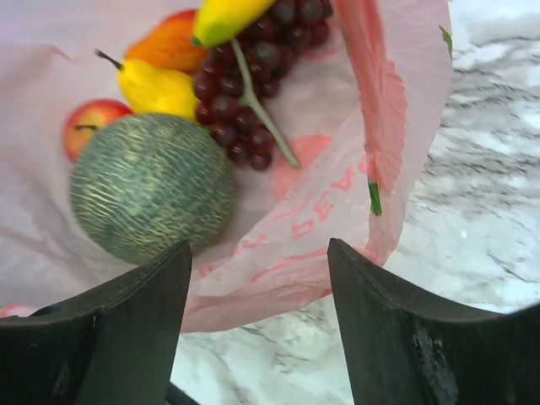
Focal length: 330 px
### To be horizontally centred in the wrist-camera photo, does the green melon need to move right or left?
right

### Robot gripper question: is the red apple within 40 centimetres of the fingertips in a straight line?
yep

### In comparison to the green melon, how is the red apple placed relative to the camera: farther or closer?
farther

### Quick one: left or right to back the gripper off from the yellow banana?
right

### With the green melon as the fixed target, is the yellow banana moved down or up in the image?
down

